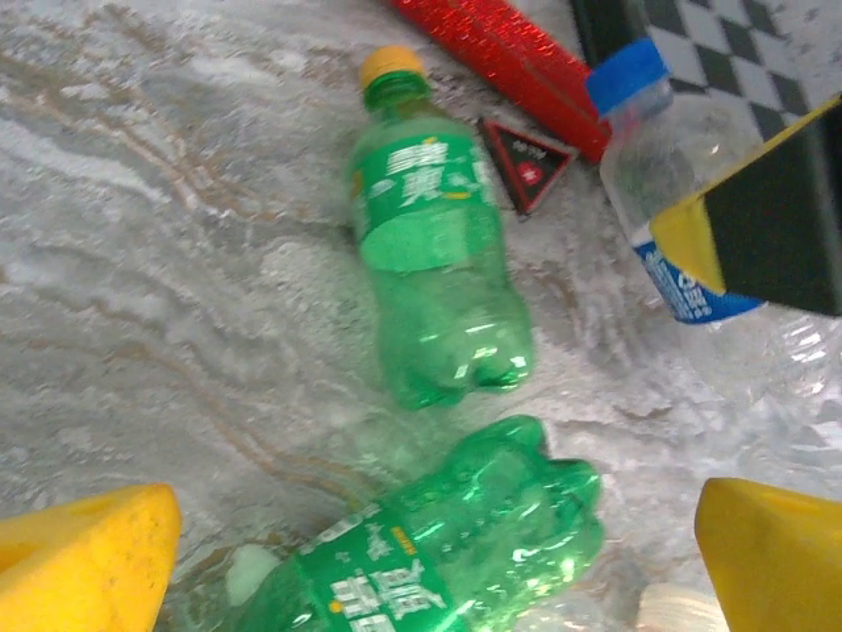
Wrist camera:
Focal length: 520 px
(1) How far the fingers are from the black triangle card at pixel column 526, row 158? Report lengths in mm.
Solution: Straight-line range from the fingertips to the black triangle card at pixel column 526, row 158: 244 mm.
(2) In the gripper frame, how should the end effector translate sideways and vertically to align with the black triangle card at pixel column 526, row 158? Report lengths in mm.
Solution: The sideways and vertical offset from the gripper's axis to the black triangle card at pixel column 526, row 158 is 53 mm to the right and 26 mm up.
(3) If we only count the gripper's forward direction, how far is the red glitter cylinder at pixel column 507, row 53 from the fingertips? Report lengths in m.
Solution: The approach depth from the fingertips to the red glitter cylinder at pixel column 507, row 53 is about 0.25 m.
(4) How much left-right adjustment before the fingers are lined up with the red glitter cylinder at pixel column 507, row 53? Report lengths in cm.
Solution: The left/right gap between the gripper fingers and the red glitter cylinder at pixel column 507, row 53 measures 4 cm to the right.
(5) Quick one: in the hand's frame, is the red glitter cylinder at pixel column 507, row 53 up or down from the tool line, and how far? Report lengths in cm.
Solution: The up/down offset of the red glitter cylinder at pixel column 507, row 53 from the tool axis, in gripper coordinates, is 8 cm up.
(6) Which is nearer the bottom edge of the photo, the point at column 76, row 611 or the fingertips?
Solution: The point at column 76, row 611 is closer to the bottom edge than the fingertips.
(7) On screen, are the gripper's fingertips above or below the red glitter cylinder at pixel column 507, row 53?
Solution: In the photo, the gripper's fingertips are below the red glitter cylinder at pixel column 507, row 53.
